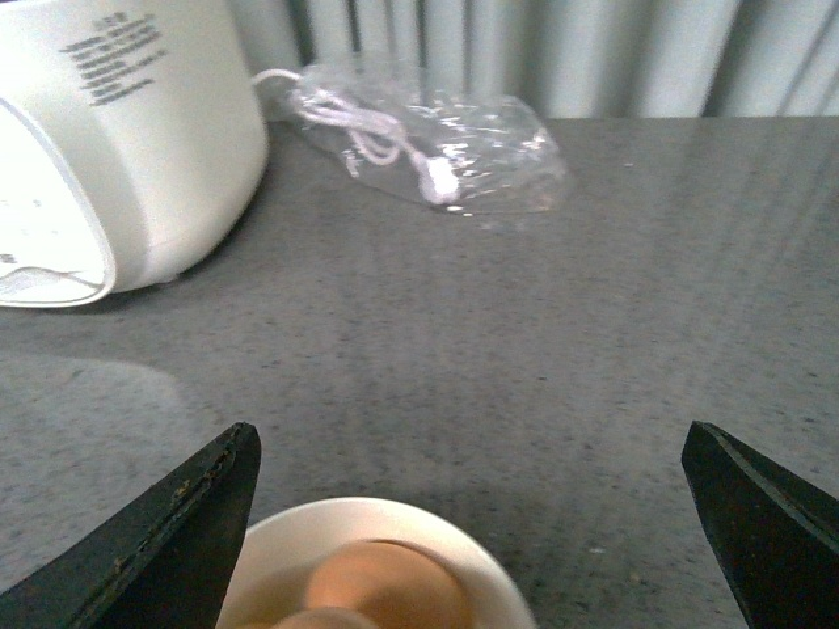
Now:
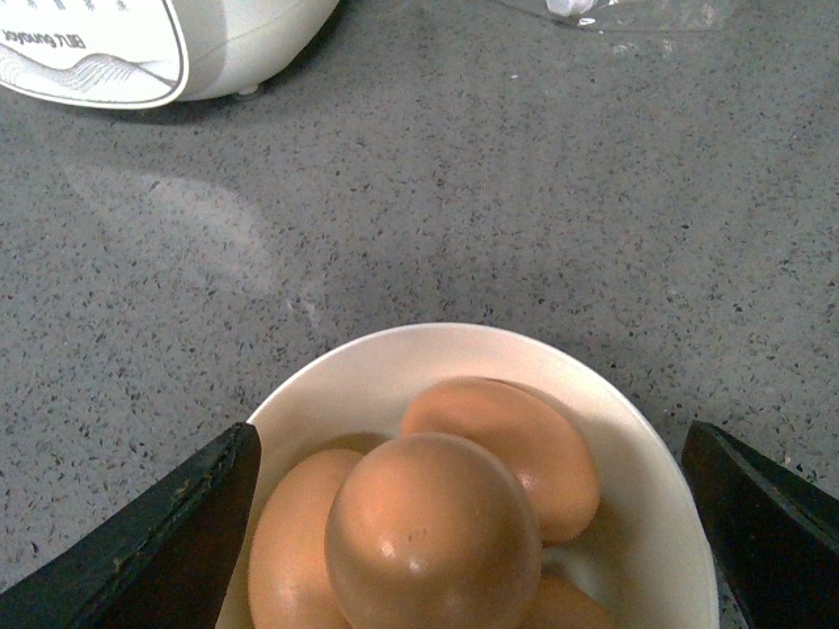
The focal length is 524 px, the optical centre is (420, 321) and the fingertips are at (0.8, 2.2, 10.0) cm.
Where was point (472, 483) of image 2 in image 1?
out of view
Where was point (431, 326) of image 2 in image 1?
[326, 504]
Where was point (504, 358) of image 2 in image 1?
[388, 524]
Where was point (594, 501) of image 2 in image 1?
out of view
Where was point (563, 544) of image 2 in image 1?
out of view
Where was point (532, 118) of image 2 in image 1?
[416, 292]
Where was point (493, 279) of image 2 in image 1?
[388, 440]
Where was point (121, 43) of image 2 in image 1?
[51, 258]
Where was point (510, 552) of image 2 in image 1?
out of view
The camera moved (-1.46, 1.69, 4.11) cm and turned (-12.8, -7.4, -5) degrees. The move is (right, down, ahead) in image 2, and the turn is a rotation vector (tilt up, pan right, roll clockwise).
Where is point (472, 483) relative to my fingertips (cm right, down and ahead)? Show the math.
In image 1: out of view, so can't triangulate
Estimated depth ≈ 9.1 cm
Right of the camera = (x - centre x) * depth / focal length = (472 - 420) * 9.1 / 524 = 0.9 cm
Down from the camera = (y - centre y) * depth / focal length = (483 - 321) * 9.1 / 524 = 2.8 cm
From the fingertips = (right, down, depth) - fingertips = (0.9, 2.8, 9.1) - (0.8, 2.2, 10.0) = (0.1, 0.6, -0.9) cm
Would closing now pinch that exact spot? yes
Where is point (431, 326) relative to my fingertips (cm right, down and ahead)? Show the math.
In image 1: (326, 504)
Lens distortion: small
Corrected for the turn = (326, 504) rotated by (12.8, 7.4, 5) degrees = (388, 373)
Shift in y = 373 - 326 = 47 px
Pixels from centre = 373 - 321 = 52 px
Depth = (focal length * move down - pixels from centre * move ahead) / shift = (524 * 1.69 - 52 * 4.11) / 47 = (885.56 - 213.72) / 47 = 671.84 / 47 = 14.3 cm
Right of the camera = (x - centre x) * depth / focal length = (431 - 420) * 14.3 / 524 = 0.3 cm
Down from the camera = (y - centre y) * depth / focal length = (326 - 321) * 14.3 / 524 = 0.1 cm
From the fingertips = (right, down, depth) - fingertips = (0.3, 0.1, 14.3) - (0.8, 2.2, 10.0) = (-0.5, -2.1, 4.3) cm
Would closing now pinch that exact spot? no
